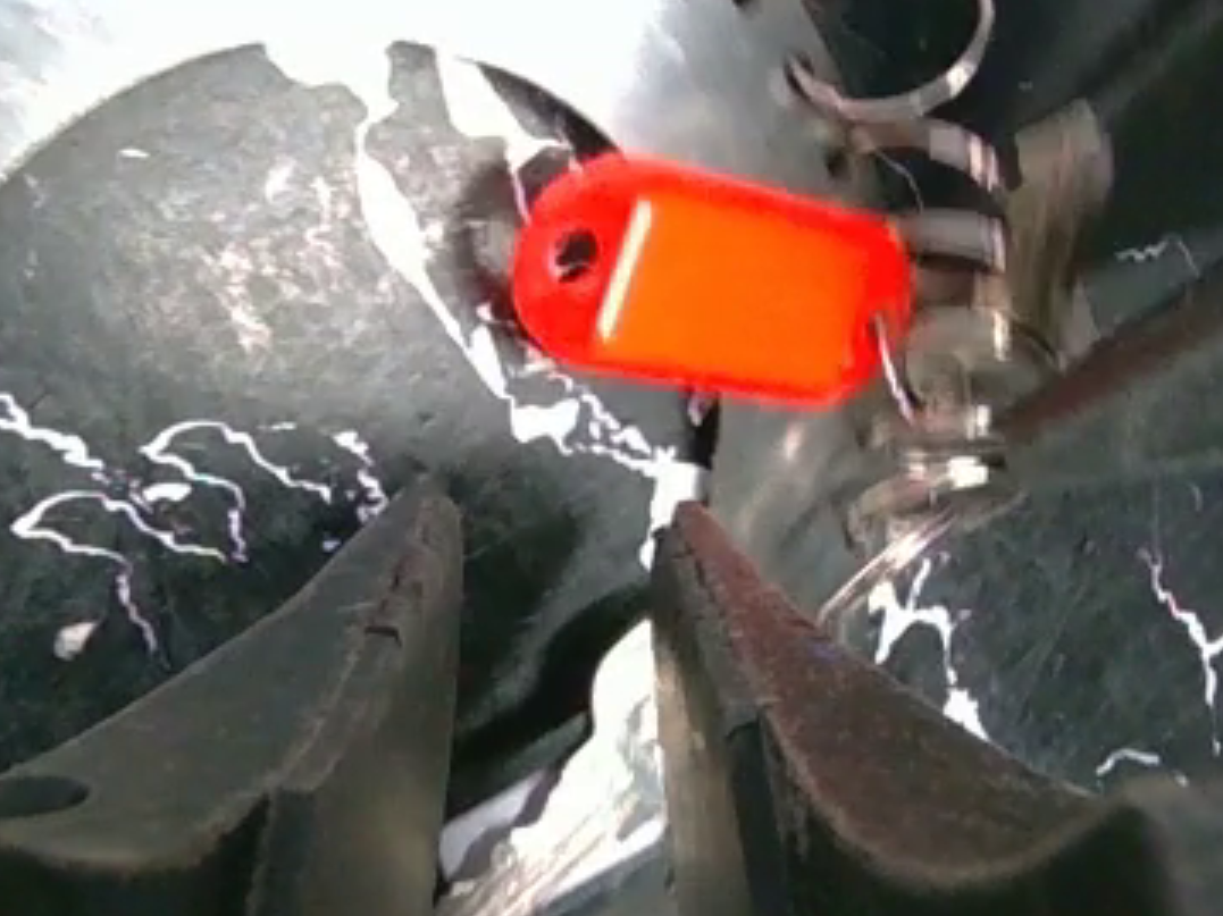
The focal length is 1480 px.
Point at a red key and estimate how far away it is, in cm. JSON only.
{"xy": [710, 284], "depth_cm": 15.0}
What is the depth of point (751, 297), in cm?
15.3
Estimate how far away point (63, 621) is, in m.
0.134
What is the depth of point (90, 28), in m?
0.126
